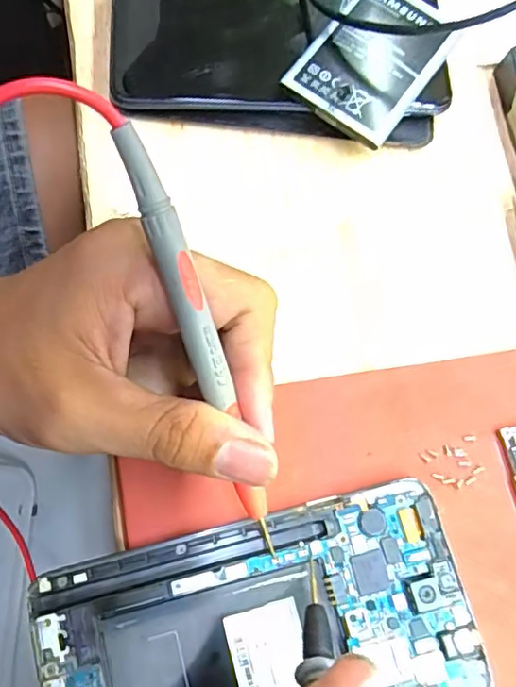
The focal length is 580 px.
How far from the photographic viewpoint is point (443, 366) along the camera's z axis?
245 millimetres

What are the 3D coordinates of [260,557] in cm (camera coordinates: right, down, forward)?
(0.0, 7.6, 20.6)

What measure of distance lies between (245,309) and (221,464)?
4.6 cm

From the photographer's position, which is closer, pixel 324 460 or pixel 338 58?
pixel 324 460

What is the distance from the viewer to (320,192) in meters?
0.272

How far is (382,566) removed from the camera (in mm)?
212

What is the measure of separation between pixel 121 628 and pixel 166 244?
134 mm

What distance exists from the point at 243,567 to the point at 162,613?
1.26 inches

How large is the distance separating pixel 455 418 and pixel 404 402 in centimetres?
2.1

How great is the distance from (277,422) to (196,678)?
9.3cm

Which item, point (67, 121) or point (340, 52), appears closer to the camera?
point (340, 52)

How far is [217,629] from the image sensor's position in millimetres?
201

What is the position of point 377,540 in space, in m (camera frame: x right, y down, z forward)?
(0.042, 0.071, 0.214)

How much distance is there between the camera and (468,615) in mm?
213

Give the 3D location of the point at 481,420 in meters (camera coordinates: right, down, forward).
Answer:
(0.088, 0.031, 0.240)

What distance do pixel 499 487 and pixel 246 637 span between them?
0.111 m

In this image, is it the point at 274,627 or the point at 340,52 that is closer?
the point at 274,627

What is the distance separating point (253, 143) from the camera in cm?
26.6

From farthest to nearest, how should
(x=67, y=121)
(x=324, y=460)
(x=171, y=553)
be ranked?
(x=67, y=121) → (x=324, y=460) → (x=171, y=553)

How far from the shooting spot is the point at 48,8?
805mm

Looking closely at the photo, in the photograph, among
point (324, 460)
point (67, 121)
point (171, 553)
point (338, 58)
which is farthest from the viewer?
point (67, 121)

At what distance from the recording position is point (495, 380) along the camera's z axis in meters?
0.246

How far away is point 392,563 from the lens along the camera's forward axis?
0.213 metres
